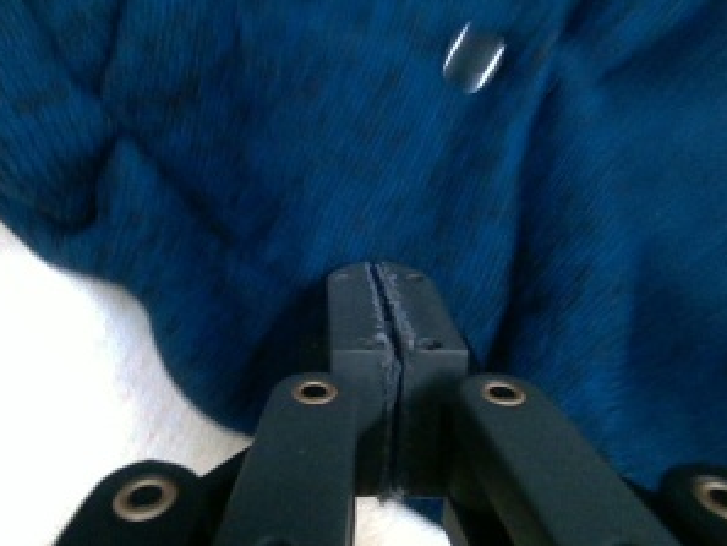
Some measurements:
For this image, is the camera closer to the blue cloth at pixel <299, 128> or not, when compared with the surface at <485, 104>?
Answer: Yes.
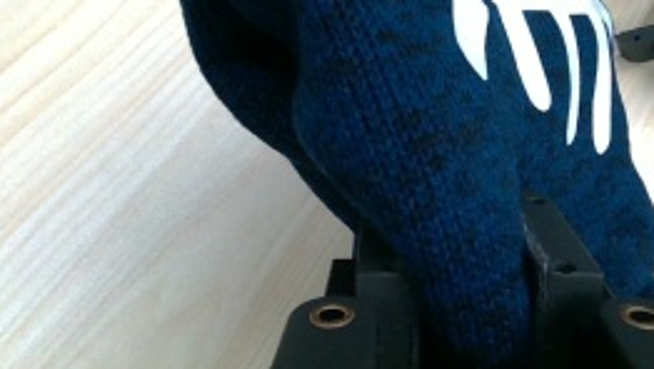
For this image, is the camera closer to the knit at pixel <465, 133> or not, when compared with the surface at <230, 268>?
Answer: Yes.
